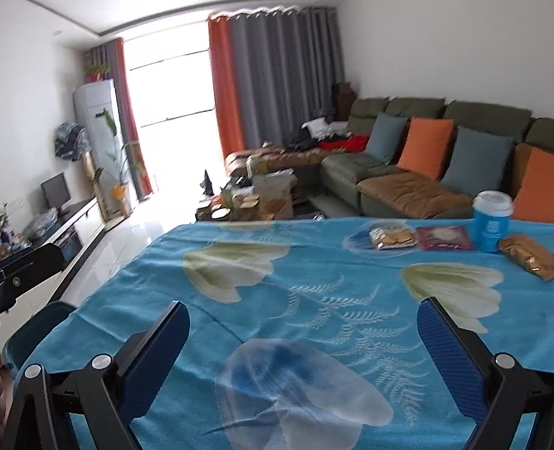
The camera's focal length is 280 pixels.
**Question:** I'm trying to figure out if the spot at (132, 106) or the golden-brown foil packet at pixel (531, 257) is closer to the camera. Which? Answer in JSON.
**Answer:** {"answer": "golden-brown foil packet at pixel (531, 257)"}

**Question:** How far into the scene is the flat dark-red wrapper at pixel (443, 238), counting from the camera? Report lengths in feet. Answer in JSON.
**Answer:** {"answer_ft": 1.2}

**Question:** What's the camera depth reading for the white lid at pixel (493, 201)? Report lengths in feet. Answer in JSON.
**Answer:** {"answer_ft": 1.0}

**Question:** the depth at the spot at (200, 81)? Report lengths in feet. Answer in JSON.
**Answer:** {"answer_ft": 11.1}

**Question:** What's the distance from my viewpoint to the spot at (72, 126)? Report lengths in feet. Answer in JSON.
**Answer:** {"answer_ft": 7.9}

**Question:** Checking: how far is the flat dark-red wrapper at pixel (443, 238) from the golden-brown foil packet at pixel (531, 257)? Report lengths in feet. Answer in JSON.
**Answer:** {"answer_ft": 0.5}

